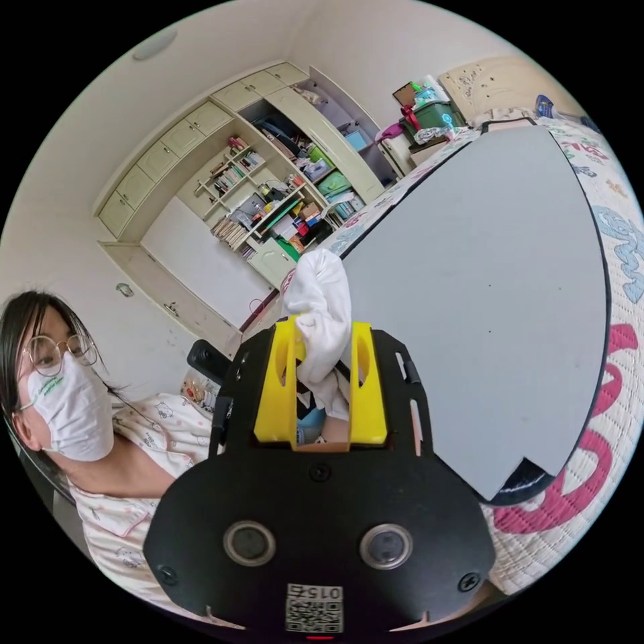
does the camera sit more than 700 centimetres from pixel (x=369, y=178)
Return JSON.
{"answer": false}
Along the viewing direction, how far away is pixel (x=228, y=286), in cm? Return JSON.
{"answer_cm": 357.4}
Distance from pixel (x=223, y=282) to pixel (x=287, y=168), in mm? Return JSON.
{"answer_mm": 2484}
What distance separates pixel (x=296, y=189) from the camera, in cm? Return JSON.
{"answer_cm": 262.8}
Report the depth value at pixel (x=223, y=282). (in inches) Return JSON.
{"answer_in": 137.9}
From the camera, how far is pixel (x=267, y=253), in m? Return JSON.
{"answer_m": 2.966}
